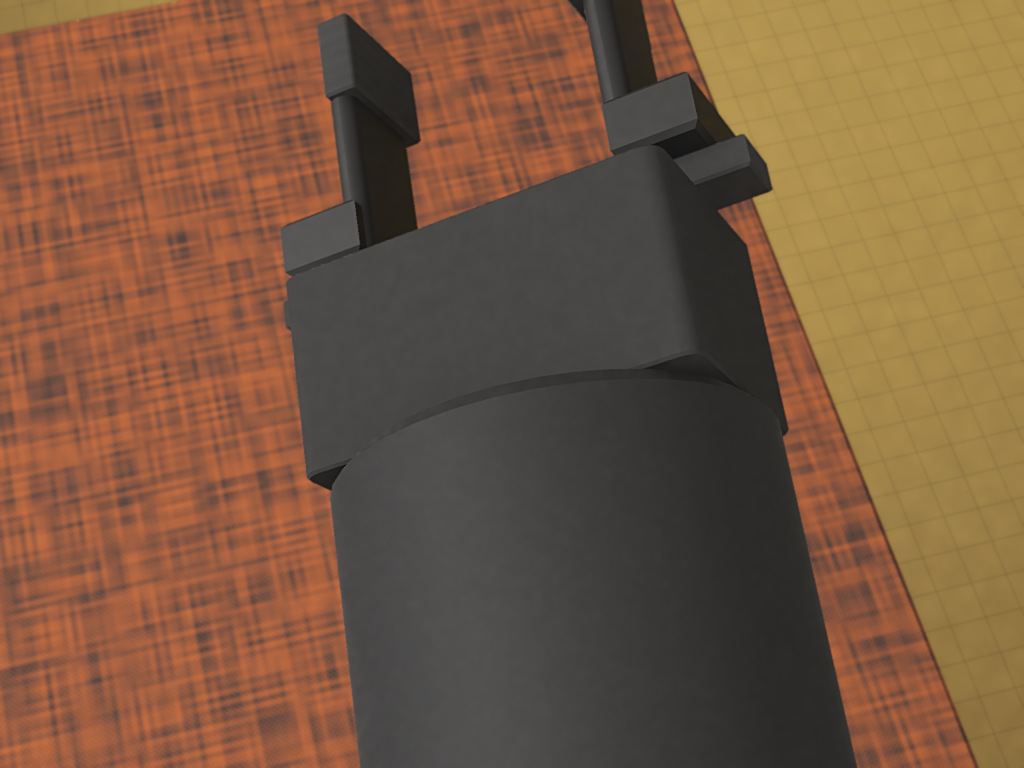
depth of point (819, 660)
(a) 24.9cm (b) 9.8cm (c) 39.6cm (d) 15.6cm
(a)
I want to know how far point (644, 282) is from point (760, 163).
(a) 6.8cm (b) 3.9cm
(b)
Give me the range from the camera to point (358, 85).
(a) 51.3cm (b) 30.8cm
(b)
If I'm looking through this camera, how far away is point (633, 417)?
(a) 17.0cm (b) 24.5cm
(b)
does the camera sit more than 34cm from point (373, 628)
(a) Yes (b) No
(b)
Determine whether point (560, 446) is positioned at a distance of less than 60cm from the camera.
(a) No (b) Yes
(b)
